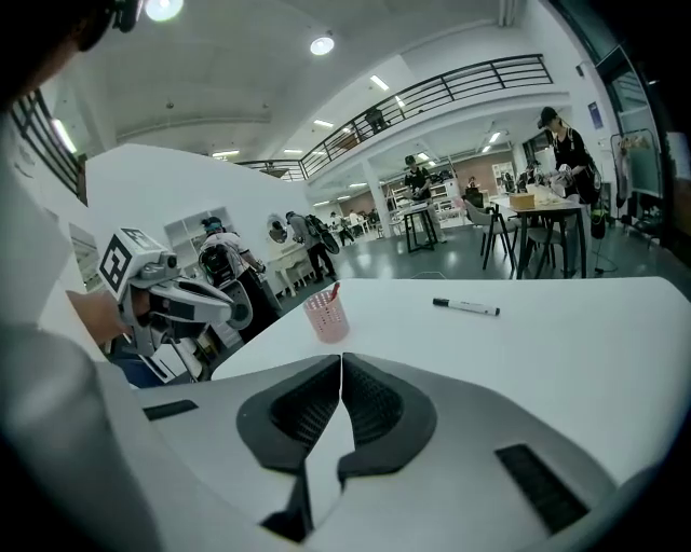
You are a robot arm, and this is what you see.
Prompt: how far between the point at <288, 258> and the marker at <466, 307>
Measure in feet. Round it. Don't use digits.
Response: Ten feet.

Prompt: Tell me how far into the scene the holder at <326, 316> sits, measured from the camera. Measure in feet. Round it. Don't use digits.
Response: One foot.

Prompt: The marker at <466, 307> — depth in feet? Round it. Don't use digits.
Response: One foot.

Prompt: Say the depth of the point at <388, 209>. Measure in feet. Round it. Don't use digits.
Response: Fifteen feet.

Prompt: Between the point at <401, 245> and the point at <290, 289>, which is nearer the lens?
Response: The point at <290, 289>.

